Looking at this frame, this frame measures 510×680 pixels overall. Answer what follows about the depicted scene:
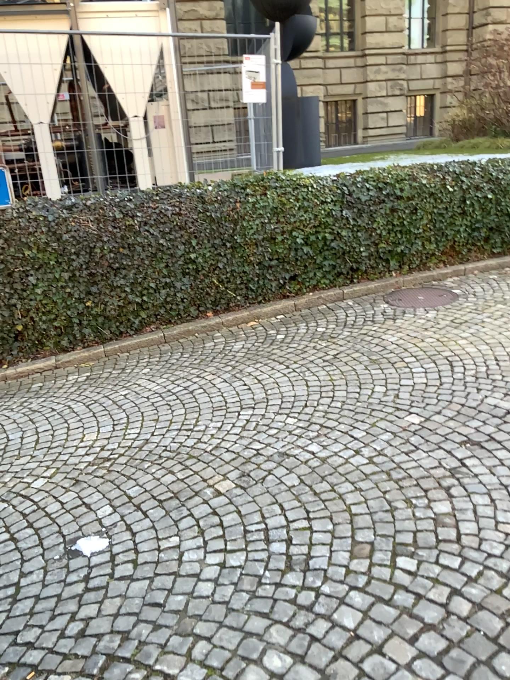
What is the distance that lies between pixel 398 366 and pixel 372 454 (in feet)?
4.52

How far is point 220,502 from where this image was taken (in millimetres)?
2998

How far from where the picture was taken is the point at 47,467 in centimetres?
364

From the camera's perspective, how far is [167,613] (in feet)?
7.38

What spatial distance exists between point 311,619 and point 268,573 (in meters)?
0.32

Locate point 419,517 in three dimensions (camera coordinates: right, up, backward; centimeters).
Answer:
(78, -87, -264)

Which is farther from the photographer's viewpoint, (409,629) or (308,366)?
(308,366)

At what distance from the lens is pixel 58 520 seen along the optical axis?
119 inches

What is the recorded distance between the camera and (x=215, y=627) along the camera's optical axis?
7.04 feet

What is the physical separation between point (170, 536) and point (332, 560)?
2.69 feet

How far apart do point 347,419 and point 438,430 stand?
0.59 metres

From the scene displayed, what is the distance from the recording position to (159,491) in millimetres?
3182

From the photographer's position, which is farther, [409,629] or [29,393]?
[29,393]

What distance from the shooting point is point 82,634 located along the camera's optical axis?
220 cm

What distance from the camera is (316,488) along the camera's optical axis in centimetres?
300

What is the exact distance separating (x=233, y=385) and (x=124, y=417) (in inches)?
35.0

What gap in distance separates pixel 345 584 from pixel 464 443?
1.36 meters

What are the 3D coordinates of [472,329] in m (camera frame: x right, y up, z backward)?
(1.94, 0.03, -4.98)

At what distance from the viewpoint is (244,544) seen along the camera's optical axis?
2613 mm

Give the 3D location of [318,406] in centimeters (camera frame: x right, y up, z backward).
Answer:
(46, -52, -399)
